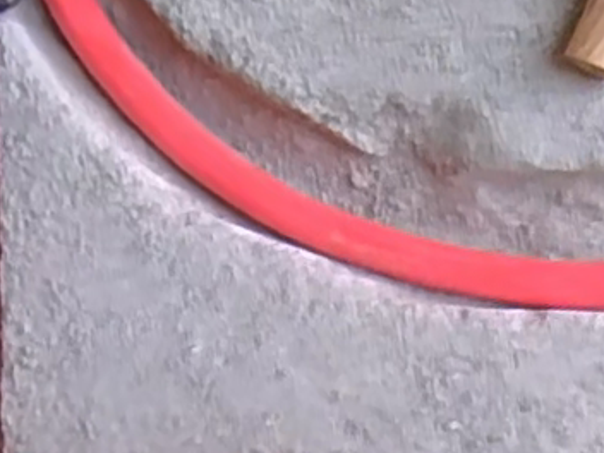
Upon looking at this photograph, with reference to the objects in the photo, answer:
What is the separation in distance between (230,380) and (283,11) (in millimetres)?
152

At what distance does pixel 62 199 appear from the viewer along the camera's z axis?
0.456 m

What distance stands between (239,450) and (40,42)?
0.188m

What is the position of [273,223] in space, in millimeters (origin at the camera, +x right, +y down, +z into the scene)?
(-11, -1, 452)

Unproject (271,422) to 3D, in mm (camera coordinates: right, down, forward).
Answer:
(-12, 80, 444)

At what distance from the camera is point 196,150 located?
460mm

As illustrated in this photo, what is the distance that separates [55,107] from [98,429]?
133 mm

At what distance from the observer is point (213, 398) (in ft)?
1.467

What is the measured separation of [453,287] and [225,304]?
9.4 cm

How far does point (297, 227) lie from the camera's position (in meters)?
0.451

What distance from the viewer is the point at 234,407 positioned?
0.446 meters

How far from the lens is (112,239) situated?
1.486ft

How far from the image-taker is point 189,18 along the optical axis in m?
0.450

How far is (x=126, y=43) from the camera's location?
0.480 meters

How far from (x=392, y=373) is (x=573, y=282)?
85mm

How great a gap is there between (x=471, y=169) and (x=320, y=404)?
11.5 cm

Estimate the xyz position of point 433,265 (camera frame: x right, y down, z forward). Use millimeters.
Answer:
(54, 16, 446)

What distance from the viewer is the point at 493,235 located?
0.460 m
